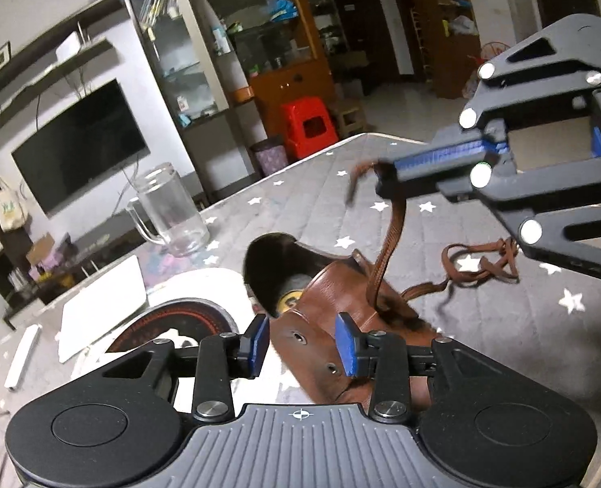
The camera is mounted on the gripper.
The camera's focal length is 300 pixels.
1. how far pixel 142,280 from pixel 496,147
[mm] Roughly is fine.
486 mm
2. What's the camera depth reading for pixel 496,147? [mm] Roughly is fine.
91 mm
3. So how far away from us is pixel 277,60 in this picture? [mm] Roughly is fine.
2211 mm
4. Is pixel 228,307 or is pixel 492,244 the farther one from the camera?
pixel 228,307
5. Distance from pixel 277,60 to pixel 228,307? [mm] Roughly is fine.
2472 mm
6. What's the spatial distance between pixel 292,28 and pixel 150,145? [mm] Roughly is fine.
1544 mm
